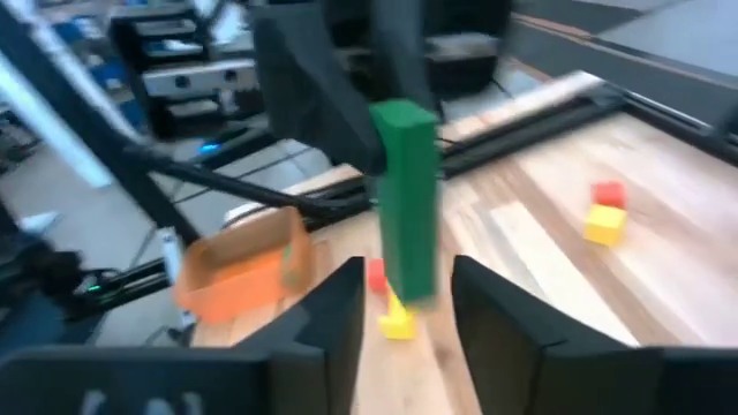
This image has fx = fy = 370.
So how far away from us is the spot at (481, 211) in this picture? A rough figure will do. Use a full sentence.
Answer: The distance between the camera and the spot at (481, 211) comes out to 0.52 meters.
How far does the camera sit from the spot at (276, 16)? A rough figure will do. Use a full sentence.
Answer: The scene depth at the spot at (276, 16) is 0.14 meters.
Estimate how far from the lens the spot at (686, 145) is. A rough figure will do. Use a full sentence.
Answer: Looking through the camera, the spot at (686, 145) is about 0.49 meters away.
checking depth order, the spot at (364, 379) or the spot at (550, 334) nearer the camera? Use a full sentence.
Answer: Between the spot at (364, 379) and the spot at (550, 334), the one more in the foreground is the spot at (550, 334).
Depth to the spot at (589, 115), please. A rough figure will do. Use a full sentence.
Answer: The spot at (589, 115) lies at roughly 0.59 meters from the camera.
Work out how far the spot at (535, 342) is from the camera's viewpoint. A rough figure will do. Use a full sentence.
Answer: Relative to the camera, the spot at (535, 342) sits at a depth of 0.06 meters.
